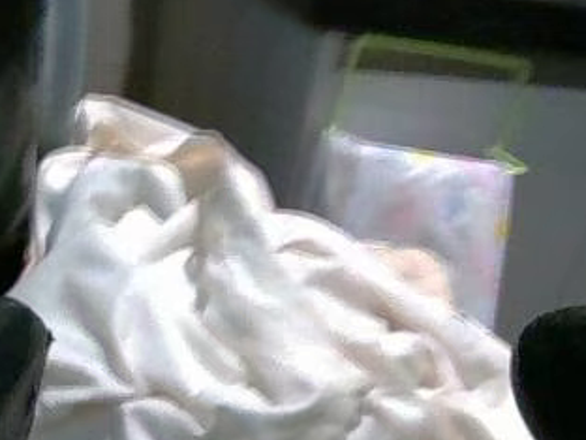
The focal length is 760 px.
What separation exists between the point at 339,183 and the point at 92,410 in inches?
15.37

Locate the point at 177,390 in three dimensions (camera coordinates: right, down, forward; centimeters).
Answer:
(-4.6, 6.8, 29.7)

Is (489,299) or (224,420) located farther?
(489,299)

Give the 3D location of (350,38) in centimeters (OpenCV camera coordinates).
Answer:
(4.6, -15.0, 65.6)

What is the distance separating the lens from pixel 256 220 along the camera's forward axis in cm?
36.5

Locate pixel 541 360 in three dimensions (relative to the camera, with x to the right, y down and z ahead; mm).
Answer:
(32, 18, 100)

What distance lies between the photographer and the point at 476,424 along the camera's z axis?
0.386 m

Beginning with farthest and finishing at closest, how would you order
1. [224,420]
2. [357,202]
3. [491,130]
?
[491,130]
[357,202]
[224,420]

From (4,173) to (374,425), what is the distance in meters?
0.226

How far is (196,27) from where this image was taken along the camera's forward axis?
93.4 centimetres

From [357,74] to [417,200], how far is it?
0.398ft

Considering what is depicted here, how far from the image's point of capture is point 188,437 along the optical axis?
11.34 inches

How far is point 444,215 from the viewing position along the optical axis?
667 mm

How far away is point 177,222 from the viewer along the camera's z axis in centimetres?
39.1

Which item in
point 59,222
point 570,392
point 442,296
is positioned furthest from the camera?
point 442,296

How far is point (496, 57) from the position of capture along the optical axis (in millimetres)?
721

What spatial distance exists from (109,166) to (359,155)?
0.291 m

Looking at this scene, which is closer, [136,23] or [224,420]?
[224,420]

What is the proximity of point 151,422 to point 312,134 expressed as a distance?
0.422 m

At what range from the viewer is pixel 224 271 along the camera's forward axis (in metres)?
0.351

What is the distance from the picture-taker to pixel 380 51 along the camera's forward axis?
67.3 cm

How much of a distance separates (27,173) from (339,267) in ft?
0.562

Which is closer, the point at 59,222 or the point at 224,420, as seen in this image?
the point at 224,420
